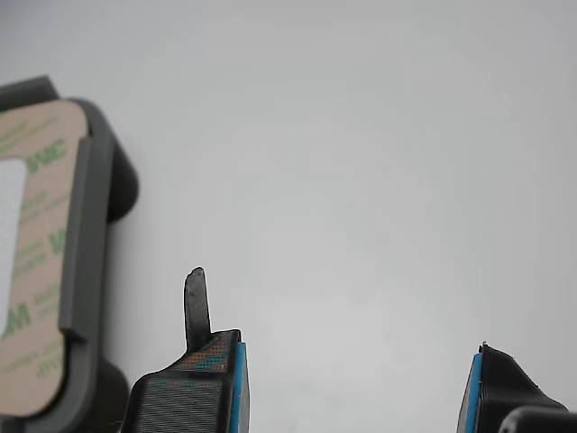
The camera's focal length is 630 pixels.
Between the spot at pixel (98, 262) and the spot at pixel (433, 100), the more distant from the lens is the spot at pixel (433, 100).
The range from the camera to the spot at pixel (544, 23) is 0.39 m.
The Euclidean distance from the spot at pixel (433, 100) to the spot at pixel (247, 179) measures 0.12 m.
Looking at the spot at pixel (456, 278) and the spot at pixel (117, 70), the one further back is the spot at pixel (117, 70).
The distance between the lens and the spot at pixel (247, 179) is 0.35 m.
The camera sees the spot at pixel (257, 132) at a depth of 0.36 m.
As the crow flies, the spot at pixel (544, 23) to the spot at pixel (257, 132) is 0.22 m.
